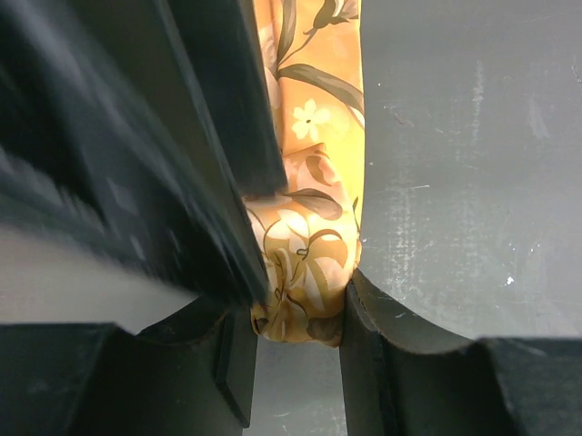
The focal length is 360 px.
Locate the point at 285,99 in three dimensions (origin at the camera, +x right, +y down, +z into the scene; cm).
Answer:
(-0.4, -4.7, 13.9)

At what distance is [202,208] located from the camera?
0.204 feet

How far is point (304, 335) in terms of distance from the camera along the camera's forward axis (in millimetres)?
118

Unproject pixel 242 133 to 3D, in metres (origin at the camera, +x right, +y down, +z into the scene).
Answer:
(-0.014, -0.022, 0.094)

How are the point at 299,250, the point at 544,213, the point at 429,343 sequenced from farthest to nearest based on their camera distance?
the point at 544,213
the point at 299,250
the point at 429,343

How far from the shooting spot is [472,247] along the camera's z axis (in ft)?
0.482

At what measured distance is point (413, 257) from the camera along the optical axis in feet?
0.488

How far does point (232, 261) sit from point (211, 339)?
1.6cm

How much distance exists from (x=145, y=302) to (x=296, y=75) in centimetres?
11.8

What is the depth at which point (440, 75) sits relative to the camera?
0.143 m

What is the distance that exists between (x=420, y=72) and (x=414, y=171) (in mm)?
40

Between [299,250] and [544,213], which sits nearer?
[299,250]

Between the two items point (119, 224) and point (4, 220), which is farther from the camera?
point (4, 220)

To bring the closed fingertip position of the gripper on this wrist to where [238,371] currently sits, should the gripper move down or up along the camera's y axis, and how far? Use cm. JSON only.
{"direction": "down", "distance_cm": 2.1}

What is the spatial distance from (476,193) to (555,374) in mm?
127

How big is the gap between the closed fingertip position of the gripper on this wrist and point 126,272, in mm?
77

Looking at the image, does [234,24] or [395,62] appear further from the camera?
[395,62]

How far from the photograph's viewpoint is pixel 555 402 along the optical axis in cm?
3.0

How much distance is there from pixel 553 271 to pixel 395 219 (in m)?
0.068

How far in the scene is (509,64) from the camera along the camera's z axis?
0.141 metres

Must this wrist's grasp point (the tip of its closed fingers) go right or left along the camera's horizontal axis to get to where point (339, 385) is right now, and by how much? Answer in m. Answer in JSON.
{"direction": "right", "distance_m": 0.018}

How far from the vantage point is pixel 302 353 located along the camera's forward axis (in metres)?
0.155

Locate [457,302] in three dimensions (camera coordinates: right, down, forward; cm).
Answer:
(6.8, 3.6, 14.9)

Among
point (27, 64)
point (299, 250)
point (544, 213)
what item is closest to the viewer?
point (27, 64)

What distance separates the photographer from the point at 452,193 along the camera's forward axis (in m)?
0.146

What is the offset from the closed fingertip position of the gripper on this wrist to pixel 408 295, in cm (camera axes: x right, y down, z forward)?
(4.7, 1.4, 0.1)

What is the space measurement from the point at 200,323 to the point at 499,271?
126mm
